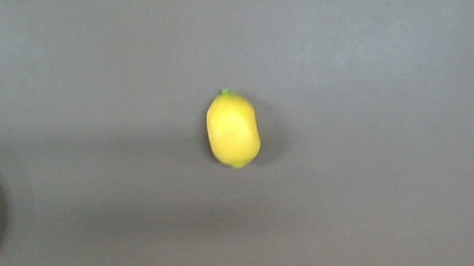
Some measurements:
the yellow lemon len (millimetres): 92
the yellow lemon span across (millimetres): 55
